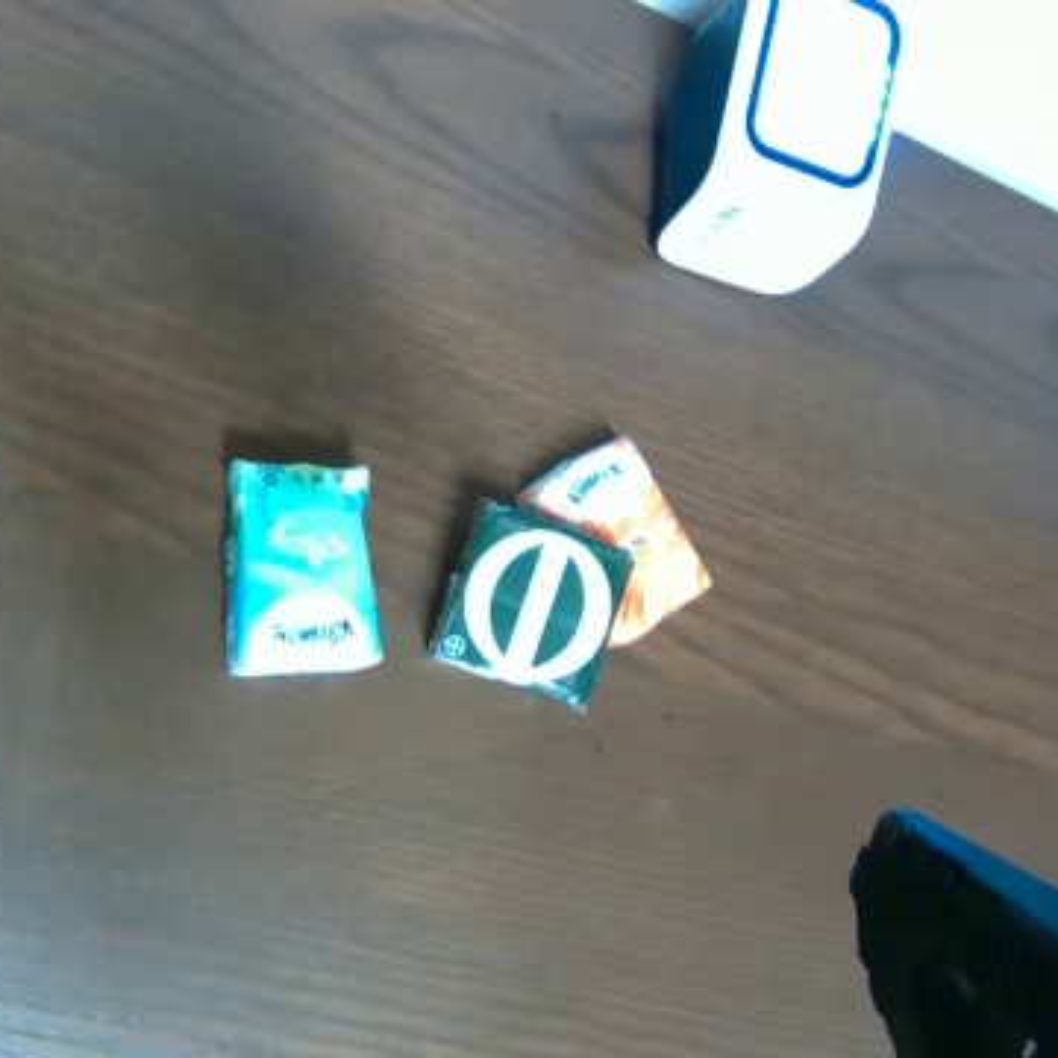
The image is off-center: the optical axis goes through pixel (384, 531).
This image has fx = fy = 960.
Suppose the camera sits at the origin with axes x right, y down, z forward. Where, in centimeters, is the round logo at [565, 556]? -> (6.7, 1.0, 36.0)
Please state where the teal packet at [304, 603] is relative to the camera as three numbers (x, y, z) in centimeters, using axes x right, y down, z forward. -> (-2.9, 2.5, 33.0)
The camera defines the axes x right, y down, z forward. What's the position of the white barcode scanner relative to it in centimeters? -> (16.9, -17.9, 41.5)
